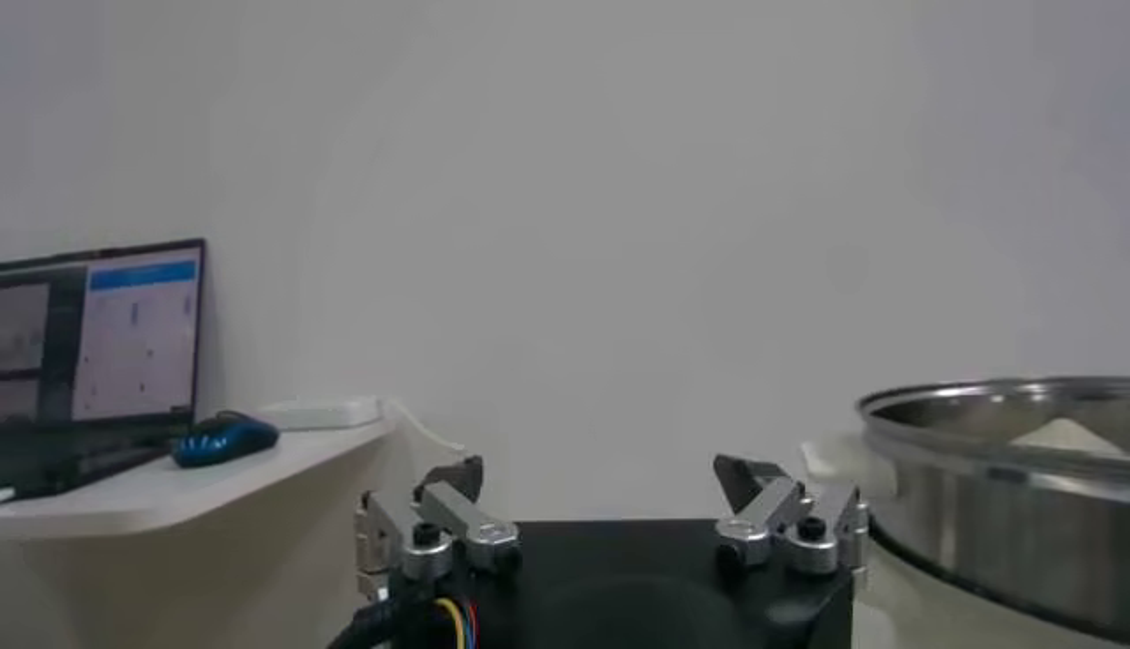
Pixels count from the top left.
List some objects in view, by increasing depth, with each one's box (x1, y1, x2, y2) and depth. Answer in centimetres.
1. stainless steel pot: [858, 377, 1130, 642], 23.4 cm
2. blue computer mouse: [171, 411, 279, 467], 48.5 cm
3. black laptop: [0, 240, 205, 499], 71.3 cm

